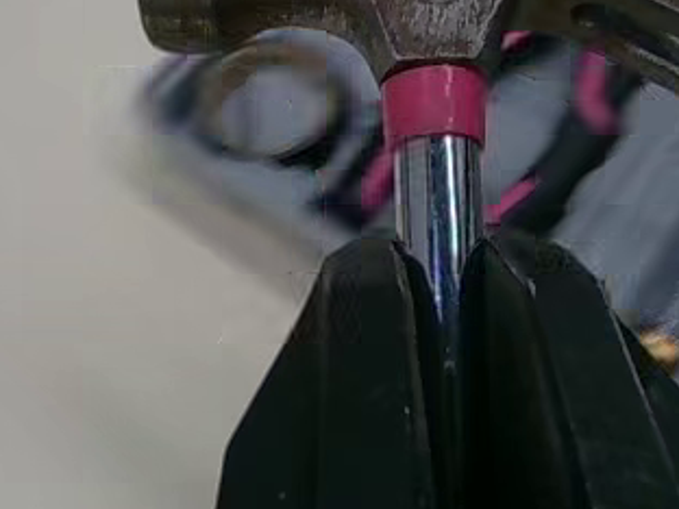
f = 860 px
real distance the point at (466, 410) to the point at (425, 112) (centimeters)	3.4
the point at (425, 112) distance to camera (centimeters)	9.8
less depth (the point at (466, 410) vs the point at (140, 75))	point at (466, 410)
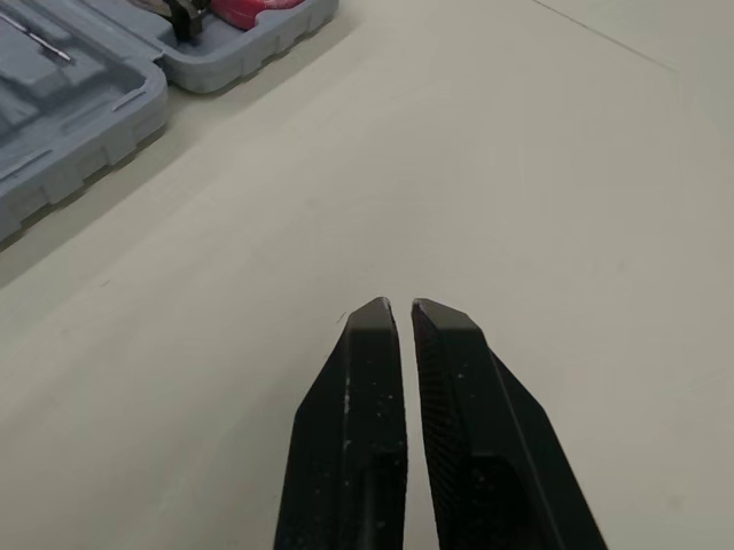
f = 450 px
real distance the point at (171, 300) to the point at (418, 308) (centimeters)	10.1
the point at (70, 229) distance to camera (centimeters)	16.3
less depth (the point at (18, 197) vs the point at (418, 308))	point at (418, 308)
